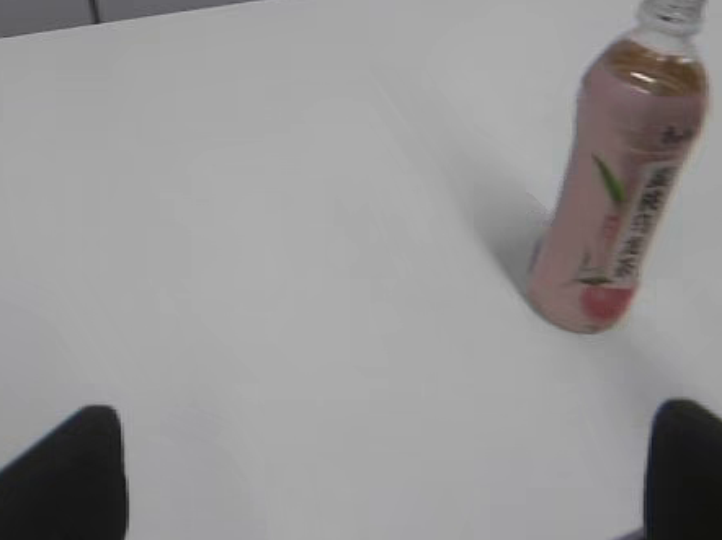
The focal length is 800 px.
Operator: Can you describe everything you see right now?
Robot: A drink bottle with a pink label stands toward the right side of a plain white surface. The label has dark printed characters, a green leaf shape and a red round shape near the bottom. Two dark gripper fingers show at the lower corners, and a strip of grey is visible at the top left.
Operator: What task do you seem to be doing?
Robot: Probably reaching for a drink bottle.
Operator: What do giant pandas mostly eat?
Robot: Giant pandas mostly eat bamboo.
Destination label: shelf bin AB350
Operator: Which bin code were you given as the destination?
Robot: AB350
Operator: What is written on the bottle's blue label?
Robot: The label is pink, not blue.
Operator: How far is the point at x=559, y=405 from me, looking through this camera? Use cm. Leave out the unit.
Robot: 45.0
